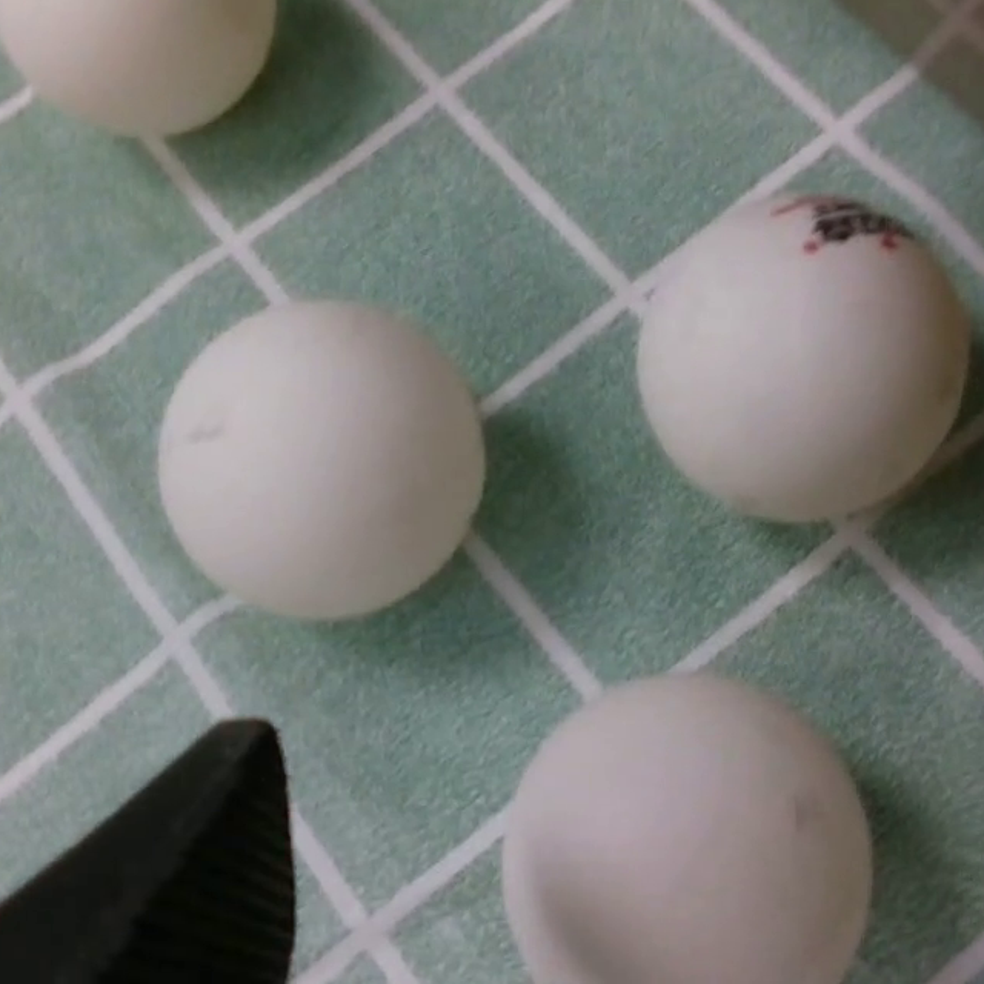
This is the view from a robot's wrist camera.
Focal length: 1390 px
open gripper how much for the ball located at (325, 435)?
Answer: 0.038 m
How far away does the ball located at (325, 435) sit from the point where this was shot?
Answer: 0.155 m
